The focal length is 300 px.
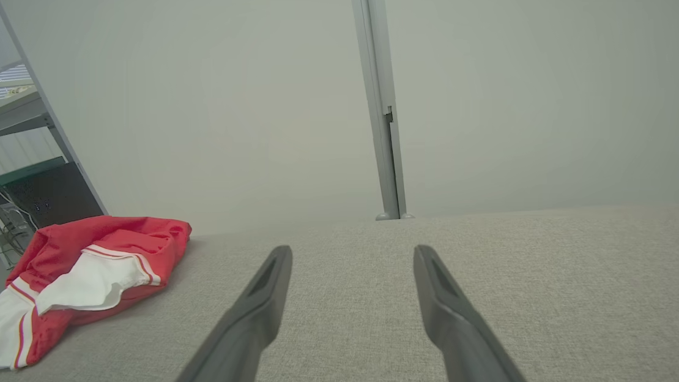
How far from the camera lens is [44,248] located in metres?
0.396

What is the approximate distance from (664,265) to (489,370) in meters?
0.334

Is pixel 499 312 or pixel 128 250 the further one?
pixel 128 250

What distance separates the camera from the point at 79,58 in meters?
0.854

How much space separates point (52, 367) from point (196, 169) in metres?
0.664

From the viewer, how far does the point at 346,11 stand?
65.6cm

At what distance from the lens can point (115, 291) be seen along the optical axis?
315 millimetres

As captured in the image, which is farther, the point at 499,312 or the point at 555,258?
the point at 555,258

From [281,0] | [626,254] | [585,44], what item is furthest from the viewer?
[281,0]

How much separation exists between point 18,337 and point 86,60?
81.4 centimetres

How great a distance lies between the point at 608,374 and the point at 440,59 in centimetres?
58.5

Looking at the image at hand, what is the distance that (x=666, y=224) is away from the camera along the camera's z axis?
12.58 inches

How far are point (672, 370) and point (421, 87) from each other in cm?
58.5

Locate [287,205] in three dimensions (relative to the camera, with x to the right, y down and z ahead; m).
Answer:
(-0.148, 0.044, 0.855)

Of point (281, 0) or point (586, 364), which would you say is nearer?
point (586, 364)

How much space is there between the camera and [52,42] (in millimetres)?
858

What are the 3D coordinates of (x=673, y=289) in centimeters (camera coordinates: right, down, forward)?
(28.0, 8.0, 22.6)

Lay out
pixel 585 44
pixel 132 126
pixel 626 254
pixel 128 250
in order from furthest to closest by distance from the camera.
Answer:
pixel 132 126 > pixel 585 44 > pixel 128 250 > pixel 626 254

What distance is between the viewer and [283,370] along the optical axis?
221 millimetres

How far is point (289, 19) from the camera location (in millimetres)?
687

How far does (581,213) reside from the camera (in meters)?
0.378

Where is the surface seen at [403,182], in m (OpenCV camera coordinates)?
(0.154, -0.019, 0.731)

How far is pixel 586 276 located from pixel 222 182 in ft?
2.772
